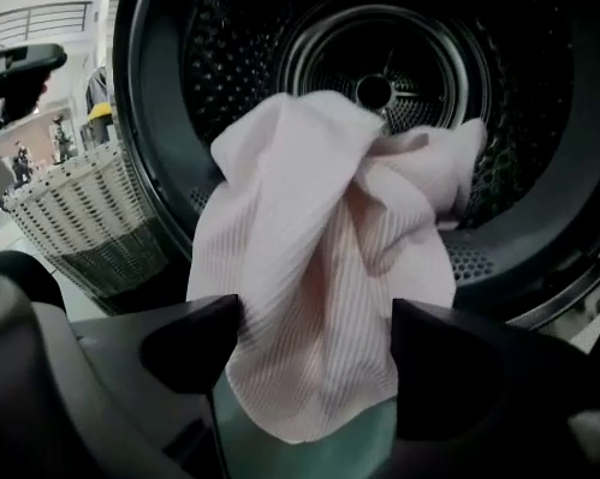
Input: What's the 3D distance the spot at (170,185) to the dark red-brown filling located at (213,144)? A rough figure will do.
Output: Not in the image
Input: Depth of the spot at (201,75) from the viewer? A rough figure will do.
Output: 21 centimetres
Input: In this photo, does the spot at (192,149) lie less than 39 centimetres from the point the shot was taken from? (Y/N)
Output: Y
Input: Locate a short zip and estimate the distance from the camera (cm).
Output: Short zip not found
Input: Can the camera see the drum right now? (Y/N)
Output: Y
